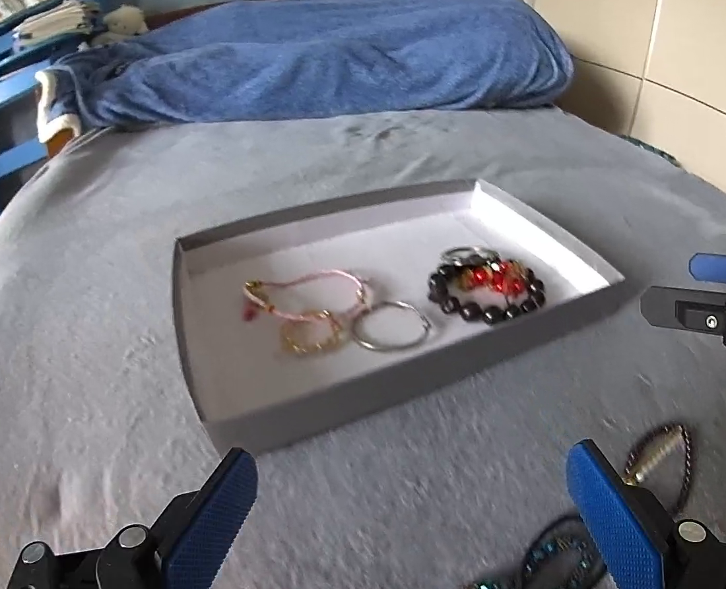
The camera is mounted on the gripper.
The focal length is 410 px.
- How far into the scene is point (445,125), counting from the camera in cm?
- Maybe 74.2 centimetres.
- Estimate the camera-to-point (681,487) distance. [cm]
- It's roughly 15.3 centimetres from the lens.
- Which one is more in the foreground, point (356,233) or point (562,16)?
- That would be point (356,233).
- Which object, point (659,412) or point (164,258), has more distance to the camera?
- The farther one is point (164,258).
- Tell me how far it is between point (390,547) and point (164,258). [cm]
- I get 31.0 centimetres.
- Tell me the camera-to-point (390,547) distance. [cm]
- 14.9 centimetres.
